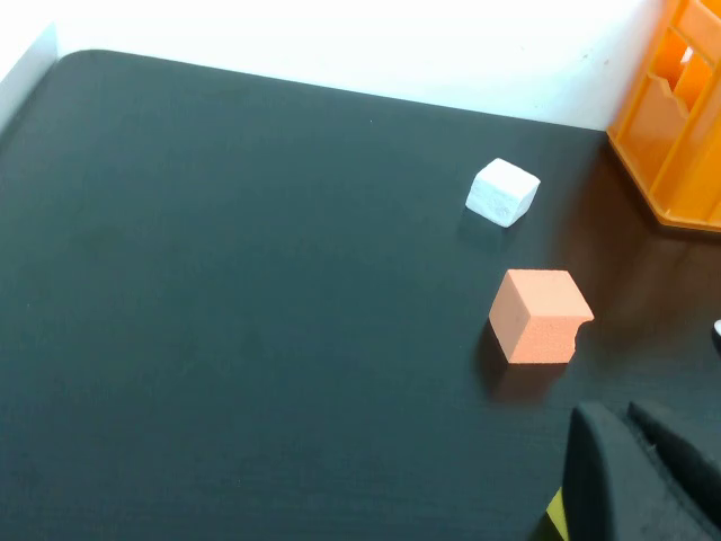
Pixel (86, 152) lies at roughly 45.7 cm from the camera.
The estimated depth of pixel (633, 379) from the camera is 37.5 cm.
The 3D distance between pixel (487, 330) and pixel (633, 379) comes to 8.2 cm.
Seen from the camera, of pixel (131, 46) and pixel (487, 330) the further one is pixel (131, 46).
